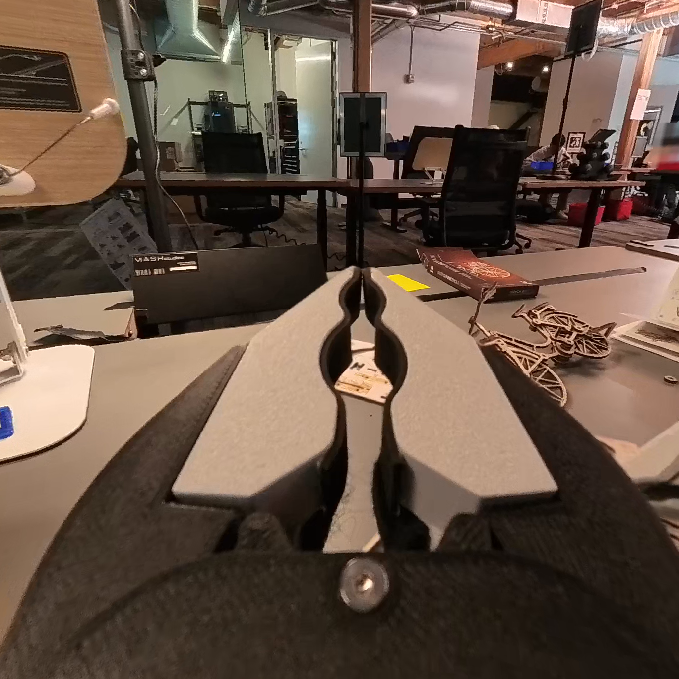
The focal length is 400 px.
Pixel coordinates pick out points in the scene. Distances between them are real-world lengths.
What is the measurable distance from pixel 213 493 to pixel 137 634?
2.0 cm

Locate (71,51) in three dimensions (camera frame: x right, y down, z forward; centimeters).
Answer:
(-18.5, -20.3, 28.2)

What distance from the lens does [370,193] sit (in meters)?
2.43

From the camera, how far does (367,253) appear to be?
3.66m

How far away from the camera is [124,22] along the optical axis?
0.53 metres

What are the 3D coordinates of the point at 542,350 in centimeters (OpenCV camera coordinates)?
(20.3, 1.0, 38.0)

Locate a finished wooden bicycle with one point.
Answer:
(541,338)

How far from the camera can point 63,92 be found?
28.2cm

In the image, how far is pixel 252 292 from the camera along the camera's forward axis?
21.93 inches

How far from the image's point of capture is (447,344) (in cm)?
9.5

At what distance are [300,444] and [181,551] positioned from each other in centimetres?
2.3

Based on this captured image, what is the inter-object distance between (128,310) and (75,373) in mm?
165

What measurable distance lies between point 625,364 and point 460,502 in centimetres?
39.7

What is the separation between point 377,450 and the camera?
271 millimetres

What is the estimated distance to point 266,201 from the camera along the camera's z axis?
9.819 feet
